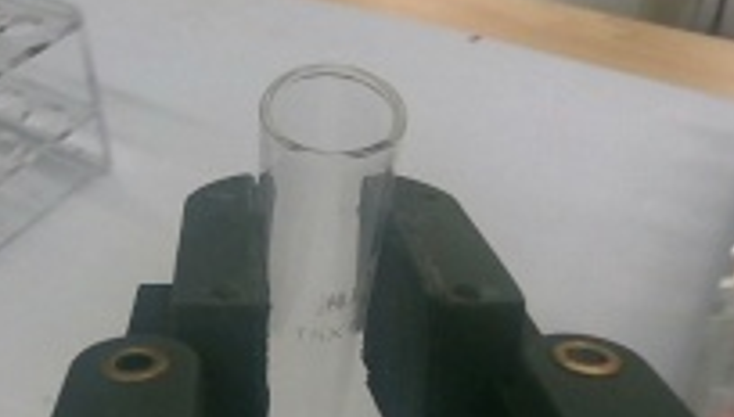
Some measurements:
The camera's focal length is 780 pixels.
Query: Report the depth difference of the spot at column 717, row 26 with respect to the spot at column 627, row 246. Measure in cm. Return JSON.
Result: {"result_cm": 119.8}
